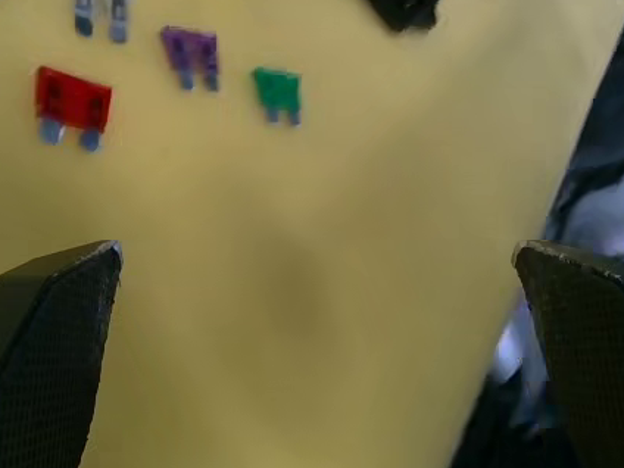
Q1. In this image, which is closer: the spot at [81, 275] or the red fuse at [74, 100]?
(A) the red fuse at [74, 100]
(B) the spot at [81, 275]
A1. (B) the spot at [81, 275]

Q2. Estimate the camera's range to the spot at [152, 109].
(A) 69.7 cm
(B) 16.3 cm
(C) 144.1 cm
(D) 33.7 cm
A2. (B) 16.3 cm

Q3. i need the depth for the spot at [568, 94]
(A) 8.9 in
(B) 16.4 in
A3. (B) 16.4 in

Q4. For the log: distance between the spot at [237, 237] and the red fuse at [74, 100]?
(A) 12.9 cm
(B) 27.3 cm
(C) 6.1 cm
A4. (C) 6.1 cm

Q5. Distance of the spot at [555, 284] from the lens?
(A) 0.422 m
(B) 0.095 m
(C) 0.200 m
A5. (B) 0.095 m

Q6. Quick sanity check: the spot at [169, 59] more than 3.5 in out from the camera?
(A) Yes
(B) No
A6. (A) Yes

